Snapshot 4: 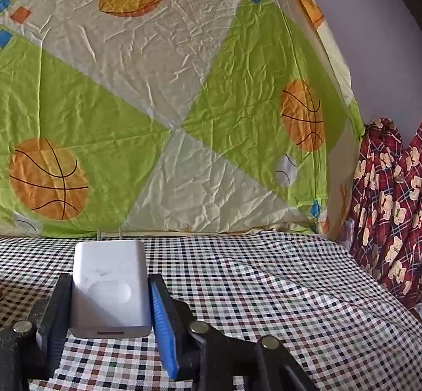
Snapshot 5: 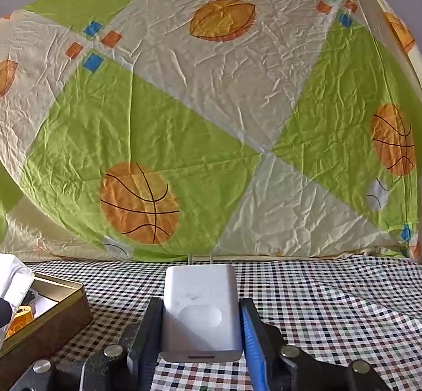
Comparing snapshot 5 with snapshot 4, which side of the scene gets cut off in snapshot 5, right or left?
Right.
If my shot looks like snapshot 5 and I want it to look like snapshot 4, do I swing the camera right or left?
Right.
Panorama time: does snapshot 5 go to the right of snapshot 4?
No.
